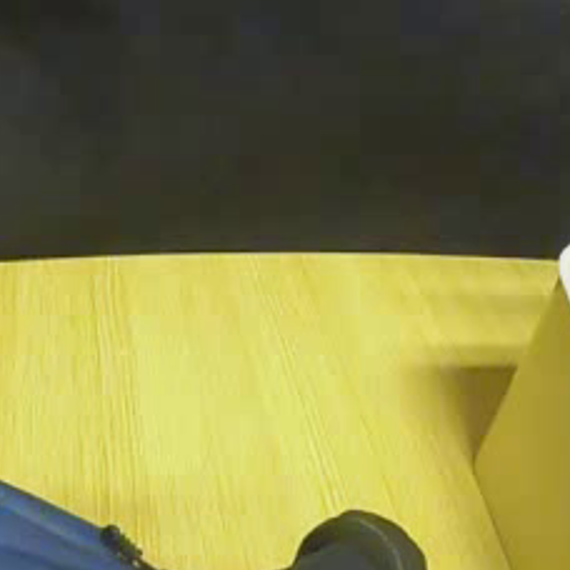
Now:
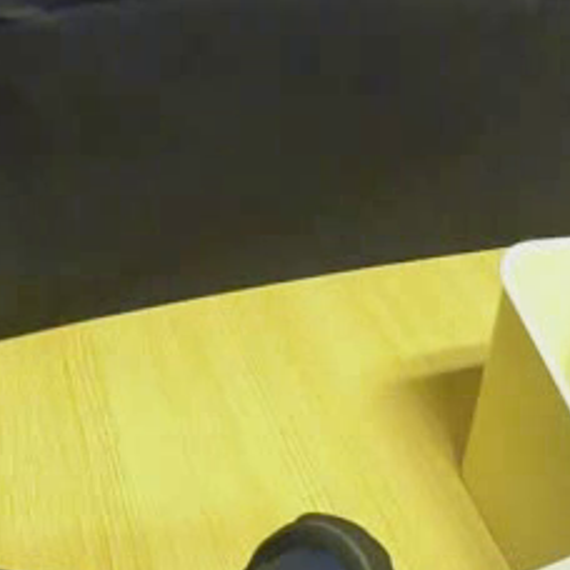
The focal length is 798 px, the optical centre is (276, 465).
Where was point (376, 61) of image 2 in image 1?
[469, 46]
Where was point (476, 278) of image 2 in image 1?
[513, 279]
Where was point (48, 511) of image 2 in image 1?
[51, 434]
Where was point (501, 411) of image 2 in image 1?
[528, 411]
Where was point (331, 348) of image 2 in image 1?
[360, 322]
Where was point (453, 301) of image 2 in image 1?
[488, 297]
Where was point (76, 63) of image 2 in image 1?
out of view
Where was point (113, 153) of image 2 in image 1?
[191, 90]
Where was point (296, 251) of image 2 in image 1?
[344, 221]
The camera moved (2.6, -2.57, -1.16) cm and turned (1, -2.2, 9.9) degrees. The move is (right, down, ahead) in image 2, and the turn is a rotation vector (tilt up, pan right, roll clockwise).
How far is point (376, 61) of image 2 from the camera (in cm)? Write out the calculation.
In image 1: (469, 46)
Lens distortion: too large to triangulate
Depth ≈ 51.6 cm
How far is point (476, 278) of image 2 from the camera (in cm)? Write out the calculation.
In image 1: (513, 279)
Lens distortion: too large to triangulate
Depth ≈ 74.9 cm
